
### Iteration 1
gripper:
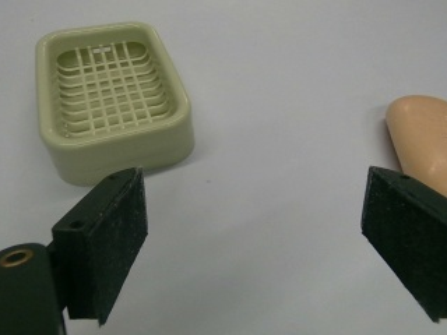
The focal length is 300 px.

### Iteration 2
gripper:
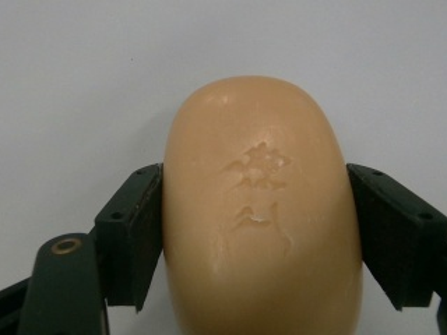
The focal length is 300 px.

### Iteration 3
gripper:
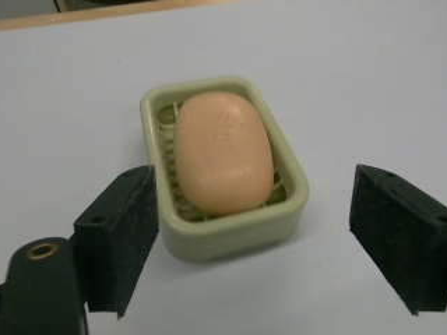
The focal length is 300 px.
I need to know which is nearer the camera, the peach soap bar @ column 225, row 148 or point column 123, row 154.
the peach soap bar @ column 225, row 148
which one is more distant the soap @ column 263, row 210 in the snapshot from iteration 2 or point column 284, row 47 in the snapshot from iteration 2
point column 284, row 47 in the snapshot from iteration 2
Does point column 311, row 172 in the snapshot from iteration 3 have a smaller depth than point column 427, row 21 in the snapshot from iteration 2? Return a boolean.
false
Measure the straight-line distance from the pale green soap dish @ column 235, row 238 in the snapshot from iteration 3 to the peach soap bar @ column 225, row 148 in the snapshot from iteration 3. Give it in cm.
4.9 cm
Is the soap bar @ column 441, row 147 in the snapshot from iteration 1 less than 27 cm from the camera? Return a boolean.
true
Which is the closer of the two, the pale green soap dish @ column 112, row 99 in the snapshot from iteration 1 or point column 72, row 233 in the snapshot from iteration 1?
point column 72, row 233 in the snapshot from iteration 1
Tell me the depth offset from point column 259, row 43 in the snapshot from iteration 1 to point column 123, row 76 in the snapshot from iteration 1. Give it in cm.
-6.5 cm
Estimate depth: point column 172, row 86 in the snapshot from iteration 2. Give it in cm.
15.0 cm
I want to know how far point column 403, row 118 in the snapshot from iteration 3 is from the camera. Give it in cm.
25.3 cm
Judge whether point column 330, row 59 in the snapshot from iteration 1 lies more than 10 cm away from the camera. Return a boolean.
true
